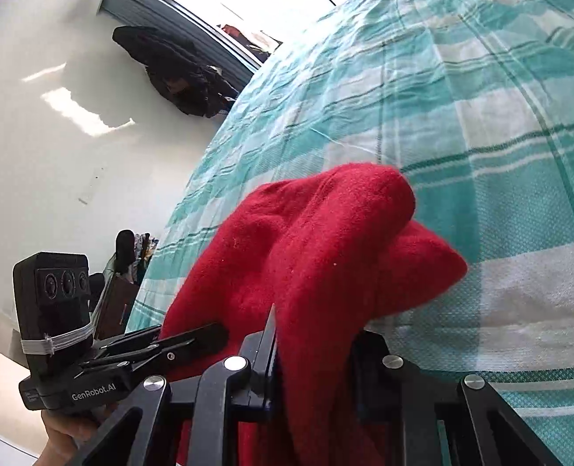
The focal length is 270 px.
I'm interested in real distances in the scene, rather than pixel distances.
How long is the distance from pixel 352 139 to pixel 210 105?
235.5 centimetres

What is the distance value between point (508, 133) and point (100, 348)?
14.84 inches

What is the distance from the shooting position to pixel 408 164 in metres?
0.227

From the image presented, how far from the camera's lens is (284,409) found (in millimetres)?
77

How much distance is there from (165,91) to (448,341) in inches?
105.27

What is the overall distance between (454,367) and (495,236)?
9.0 cm

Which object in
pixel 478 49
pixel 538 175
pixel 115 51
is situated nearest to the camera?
pixel 538 175

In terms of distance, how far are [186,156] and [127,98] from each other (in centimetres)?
82.3

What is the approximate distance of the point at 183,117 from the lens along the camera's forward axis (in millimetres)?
2294

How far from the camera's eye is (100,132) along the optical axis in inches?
68.75

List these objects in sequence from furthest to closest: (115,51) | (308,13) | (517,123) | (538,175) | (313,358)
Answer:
(308,13), (115,51), (517,123), (538,175), (313,358)

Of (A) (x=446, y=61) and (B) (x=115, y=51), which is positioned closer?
(A) (x=446, y=61)

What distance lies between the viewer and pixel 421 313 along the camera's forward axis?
0.158 meters

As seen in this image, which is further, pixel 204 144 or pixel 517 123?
pixel 204 144

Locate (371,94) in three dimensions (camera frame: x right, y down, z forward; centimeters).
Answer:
(11.3, -19.5, 32.9)

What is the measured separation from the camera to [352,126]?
319 millimetres

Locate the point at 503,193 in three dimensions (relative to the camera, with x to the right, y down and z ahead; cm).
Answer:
(15.3, -3.0, 14.7)

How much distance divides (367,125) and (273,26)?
305.9 centimetres

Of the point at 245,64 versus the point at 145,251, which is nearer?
the point at 145,251

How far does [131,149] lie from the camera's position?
1933 millimetres

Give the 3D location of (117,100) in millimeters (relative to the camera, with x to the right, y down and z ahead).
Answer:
(-1514, -1168, 1845)

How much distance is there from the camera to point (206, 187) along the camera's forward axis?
2.185 feet

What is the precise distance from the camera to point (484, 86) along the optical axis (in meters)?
0.194
